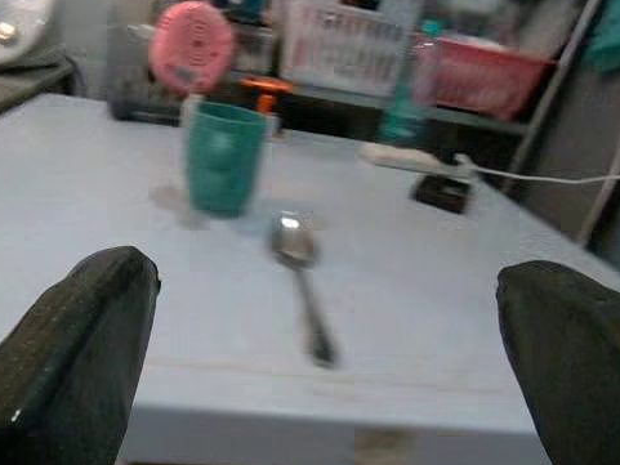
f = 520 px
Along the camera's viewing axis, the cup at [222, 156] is 45.9 centimeters out.
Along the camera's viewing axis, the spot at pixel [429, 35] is 93.1 centimeters out.
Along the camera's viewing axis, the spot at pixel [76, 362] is 6.4 centimeters out.
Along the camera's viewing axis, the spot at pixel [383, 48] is 93.1 centimeters out.
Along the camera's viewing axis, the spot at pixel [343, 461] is 28.0 centimeters out.
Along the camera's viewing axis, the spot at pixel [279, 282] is 40.2 centimeters out.
